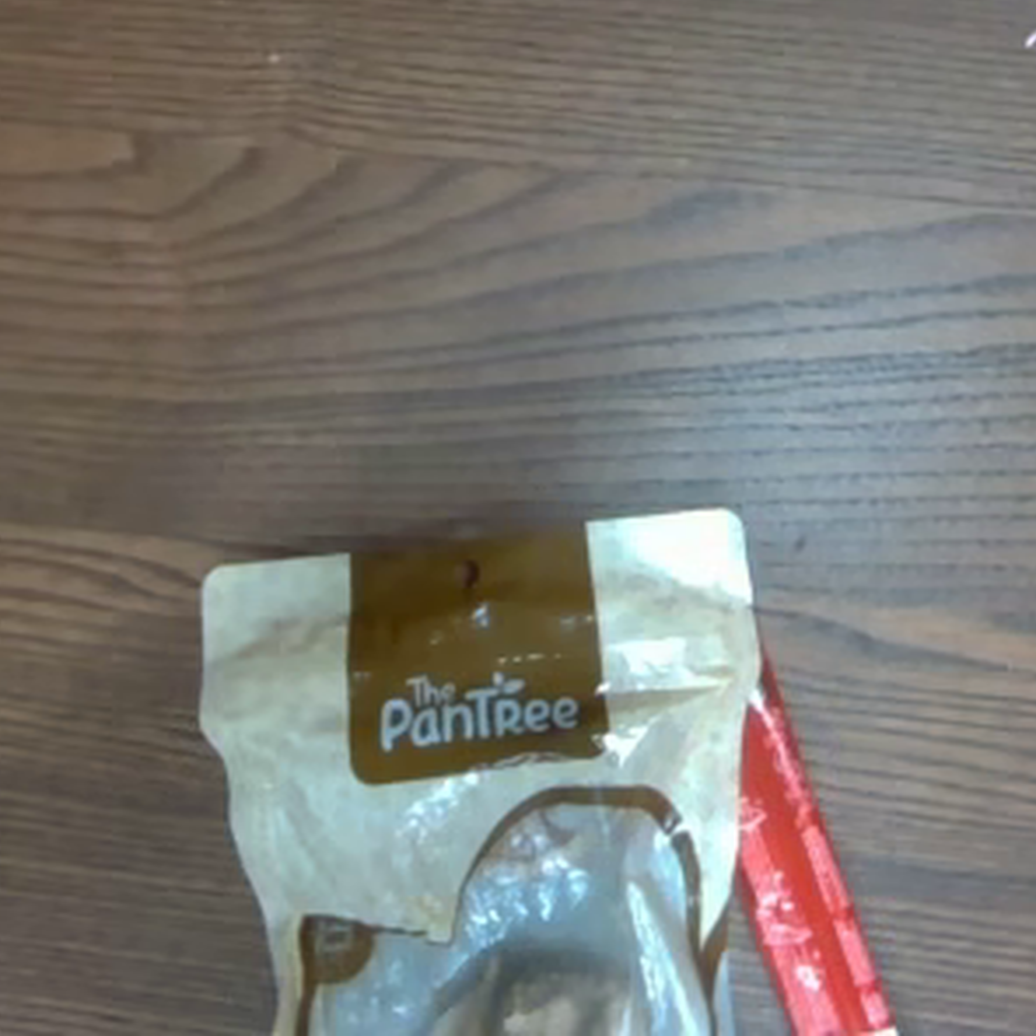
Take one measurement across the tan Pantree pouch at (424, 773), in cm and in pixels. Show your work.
Actual size: about 14.2 cm
Endpoints: (229, 773), (736, 773)
Size in pixels = 736 - 229 = 507 px
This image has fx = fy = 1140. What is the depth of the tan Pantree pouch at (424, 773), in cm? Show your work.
Distance = focal length * actual size / size in pixels = 1140 * 14.2 / 507 = 31.9 cm
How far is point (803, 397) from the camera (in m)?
0.338
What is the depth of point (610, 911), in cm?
31.1
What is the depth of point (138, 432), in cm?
34.2
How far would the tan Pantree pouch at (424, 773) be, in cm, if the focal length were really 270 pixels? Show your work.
Distance = focal length * actual size / size in pixels = 270 * 14.2 / 507 = 7.6 cm
